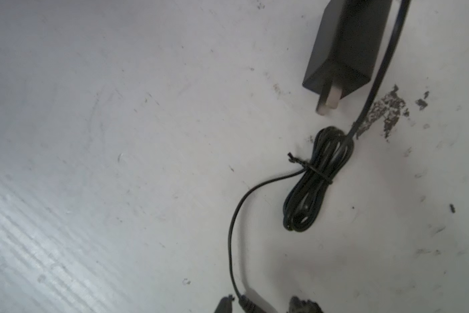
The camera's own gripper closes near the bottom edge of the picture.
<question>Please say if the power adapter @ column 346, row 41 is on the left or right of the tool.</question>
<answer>right</answer>
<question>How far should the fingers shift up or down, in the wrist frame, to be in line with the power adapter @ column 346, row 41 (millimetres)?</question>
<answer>95 up</answer>
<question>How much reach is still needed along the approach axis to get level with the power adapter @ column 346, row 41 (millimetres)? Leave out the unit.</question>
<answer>65</answer>
